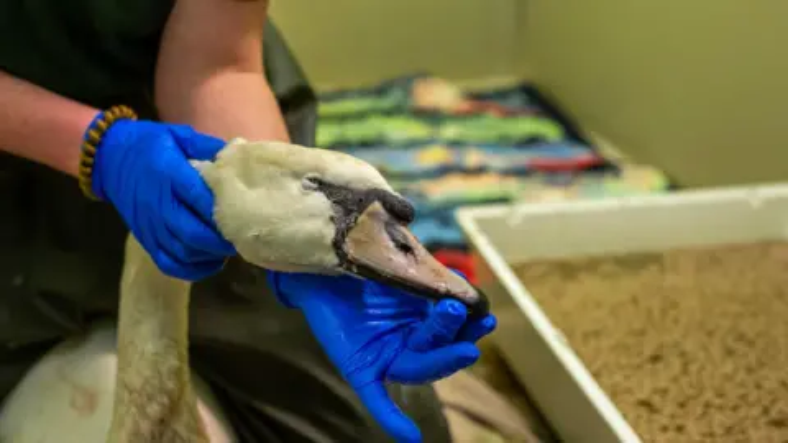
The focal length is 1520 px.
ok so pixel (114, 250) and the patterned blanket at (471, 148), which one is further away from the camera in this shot The patterned blanket at (471, 148)
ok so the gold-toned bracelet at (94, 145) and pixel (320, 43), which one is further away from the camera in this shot Pixel (320, 43)
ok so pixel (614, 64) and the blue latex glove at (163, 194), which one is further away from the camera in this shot Pixel (614, 64)
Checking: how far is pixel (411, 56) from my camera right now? 2721mm
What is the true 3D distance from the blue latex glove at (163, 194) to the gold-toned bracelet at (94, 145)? 112mm
